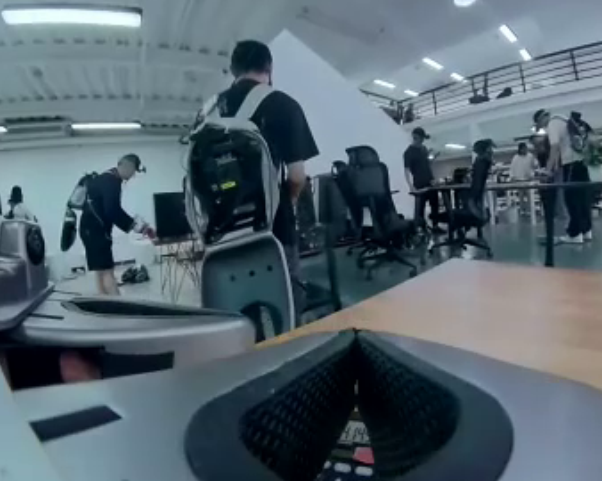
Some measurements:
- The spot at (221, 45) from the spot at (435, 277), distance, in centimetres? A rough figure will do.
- approx 331 cm
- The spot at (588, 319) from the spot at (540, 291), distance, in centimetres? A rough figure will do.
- approx 19 cm
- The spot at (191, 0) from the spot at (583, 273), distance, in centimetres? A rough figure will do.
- approx 320 cm
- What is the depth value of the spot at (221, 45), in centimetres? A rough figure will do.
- That's 265 cm.
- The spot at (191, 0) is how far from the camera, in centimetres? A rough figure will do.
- The camera is 184 cm from the spot at (191, 0).
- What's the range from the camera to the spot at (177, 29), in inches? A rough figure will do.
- It's 89 in away.
